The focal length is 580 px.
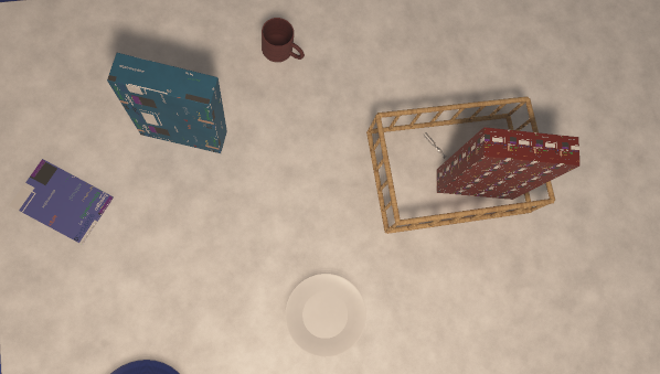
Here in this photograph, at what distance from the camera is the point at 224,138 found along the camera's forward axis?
1.30 metres

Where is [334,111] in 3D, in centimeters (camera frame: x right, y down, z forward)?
(1.2, -17.7, 135.7)

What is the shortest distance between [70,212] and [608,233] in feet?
4.02

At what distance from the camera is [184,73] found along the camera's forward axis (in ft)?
3.36

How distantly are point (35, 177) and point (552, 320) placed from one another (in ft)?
3.86

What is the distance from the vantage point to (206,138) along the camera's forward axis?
3.969 feet

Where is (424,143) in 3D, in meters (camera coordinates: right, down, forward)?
(0.225, -0.103, 1.365)

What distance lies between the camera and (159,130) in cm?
122.8

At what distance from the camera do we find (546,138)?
1.07 m

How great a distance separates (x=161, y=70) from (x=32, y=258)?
1.677 feet

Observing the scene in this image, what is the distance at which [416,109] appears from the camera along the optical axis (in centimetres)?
125.2

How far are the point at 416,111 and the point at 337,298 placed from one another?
442 millimetres

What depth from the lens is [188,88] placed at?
1017 mm

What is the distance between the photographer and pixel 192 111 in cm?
106.9

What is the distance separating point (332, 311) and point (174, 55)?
2.261 ft

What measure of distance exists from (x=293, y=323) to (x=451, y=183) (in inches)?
17.93

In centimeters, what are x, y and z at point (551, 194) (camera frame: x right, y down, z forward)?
(48.1, 1.7, 124.3)

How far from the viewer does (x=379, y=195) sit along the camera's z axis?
51.55 inches
